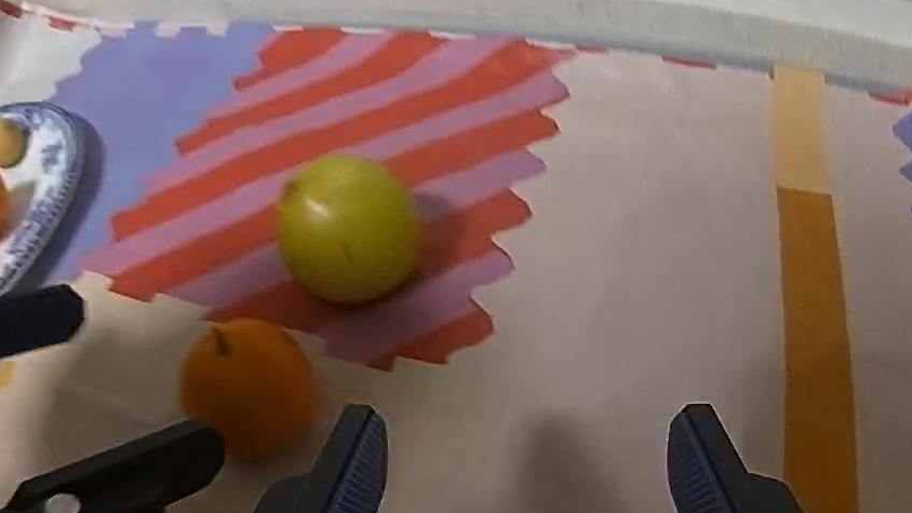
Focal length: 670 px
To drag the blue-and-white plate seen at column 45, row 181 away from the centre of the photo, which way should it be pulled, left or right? left
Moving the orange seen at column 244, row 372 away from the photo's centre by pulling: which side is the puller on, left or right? left
